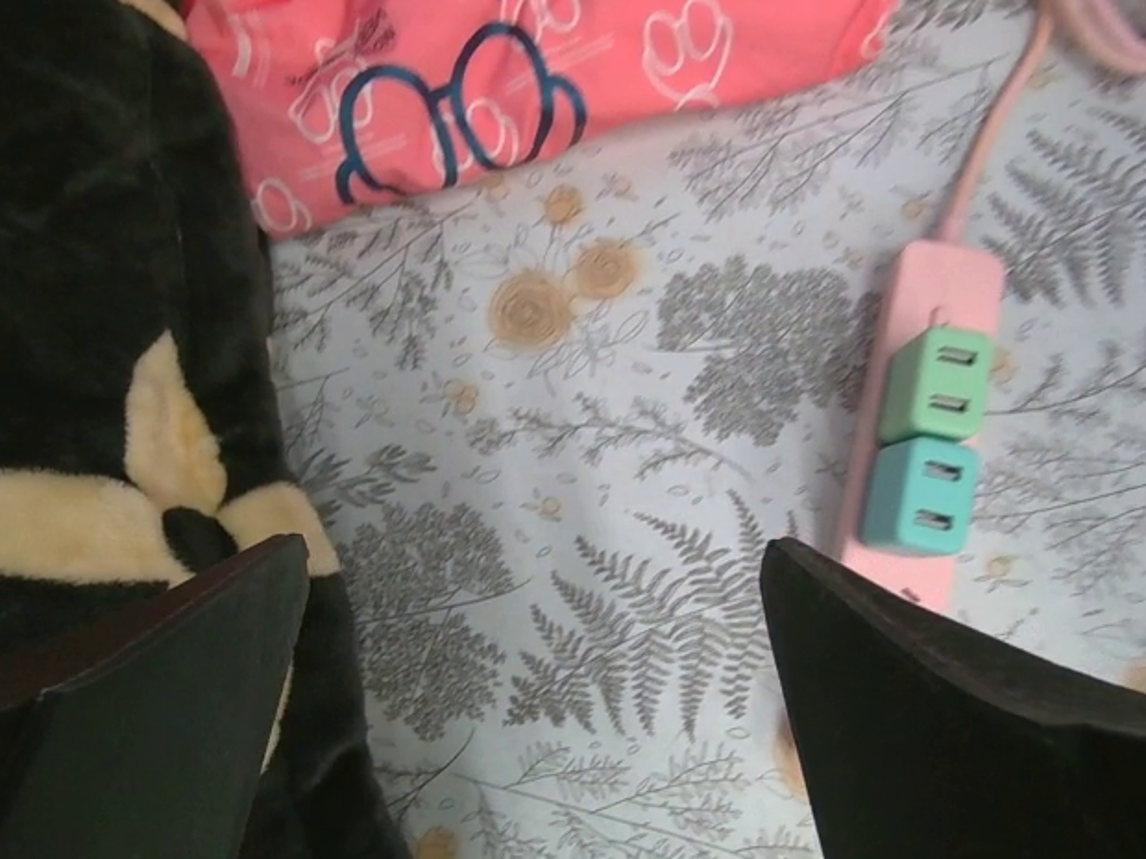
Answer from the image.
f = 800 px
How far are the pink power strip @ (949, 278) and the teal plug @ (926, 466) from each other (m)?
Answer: 0.102 m
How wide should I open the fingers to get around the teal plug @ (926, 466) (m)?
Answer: 0.036 m
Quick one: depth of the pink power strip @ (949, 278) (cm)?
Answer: 33.7 cm
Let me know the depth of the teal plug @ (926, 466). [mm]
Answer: 284 mm
